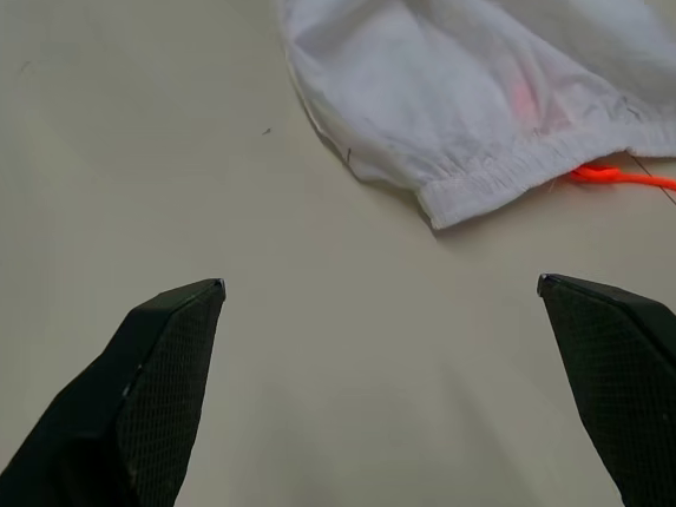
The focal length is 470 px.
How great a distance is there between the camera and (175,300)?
0.082 metres

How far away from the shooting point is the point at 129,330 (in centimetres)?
7.0

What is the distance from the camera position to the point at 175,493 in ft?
0.240

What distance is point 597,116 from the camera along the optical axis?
0.885 feet

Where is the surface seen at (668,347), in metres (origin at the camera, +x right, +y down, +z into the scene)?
(0.047, 0.013, 0.066)

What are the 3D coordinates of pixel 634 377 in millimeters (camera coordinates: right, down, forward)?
(45, 19, 71)

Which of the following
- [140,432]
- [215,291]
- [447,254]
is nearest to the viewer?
[140,432]

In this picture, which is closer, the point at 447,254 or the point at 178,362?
the point at 178,362

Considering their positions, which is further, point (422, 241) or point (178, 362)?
point (422, 241)

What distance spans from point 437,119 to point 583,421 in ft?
0.634

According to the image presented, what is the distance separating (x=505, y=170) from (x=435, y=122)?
1.78 inches

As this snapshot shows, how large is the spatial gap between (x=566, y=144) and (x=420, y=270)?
11.3 centimetres

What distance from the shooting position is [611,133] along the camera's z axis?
0.269 m

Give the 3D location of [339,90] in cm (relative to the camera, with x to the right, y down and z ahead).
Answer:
(0.1, -9.1, 25.6)

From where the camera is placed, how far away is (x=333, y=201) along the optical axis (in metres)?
0.243

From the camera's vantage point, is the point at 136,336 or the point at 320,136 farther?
the point at 320,136

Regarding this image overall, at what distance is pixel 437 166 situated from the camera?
246 mm

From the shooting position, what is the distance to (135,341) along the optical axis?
0.223 ft

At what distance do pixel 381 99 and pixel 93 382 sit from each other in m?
0.225

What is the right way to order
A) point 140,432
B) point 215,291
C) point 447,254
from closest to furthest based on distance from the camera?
point 140,432
point 215,291
point 447,254

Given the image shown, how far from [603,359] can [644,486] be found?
0.020 m

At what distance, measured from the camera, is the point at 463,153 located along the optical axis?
247 millimetres

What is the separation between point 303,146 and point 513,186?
0.375 feet
